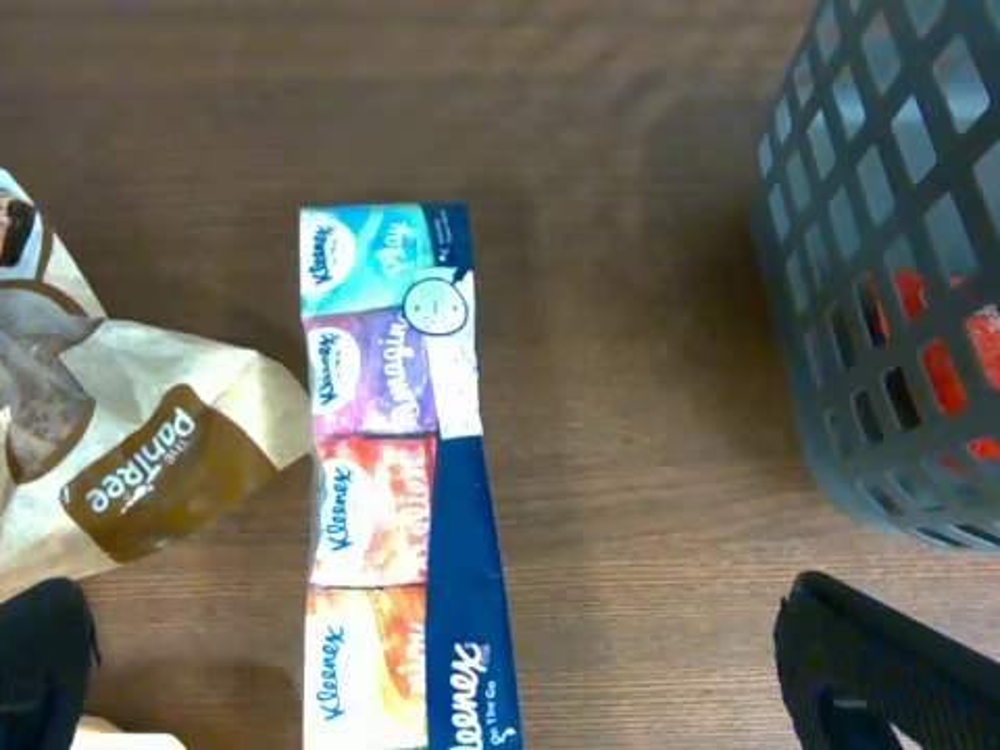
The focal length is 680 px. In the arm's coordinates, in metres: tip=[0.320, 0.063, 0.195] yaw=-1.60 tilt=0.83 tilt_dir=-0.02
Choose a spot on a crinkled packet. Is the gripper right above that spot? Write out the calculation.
Crinkled packet: at (411, 659)
Going straight down, the gripper lands at: (452, 632)
Error right in the image: about -0.014 m
Error up in the image: about -0.008 m
Image right, in the arm's axes = (cos(yaw), sin(yaw)) = (cos(-1.60), sin(-1.60)) = (-0.029, -1.000)
Image up, in the arm's axes = (-sin(yaw), cos(yaw)) = (1.000, -0.029)
Move = error right * image right + error up * image up = -0.014 * (-0.029, -1.000) + (-0.008) * (1.000, -0.029) = (-0.008, 0.014) m
Target = tip + move = (0.320, 0.063) + (-0.008, 0.014) = (0.312, 0.077) m
Length of the move = sqrt((-0.008)^2 + 0.014^2) = 0.016 m
Lined up (within 0.02 m)? 0.016 < 0.02, so yes
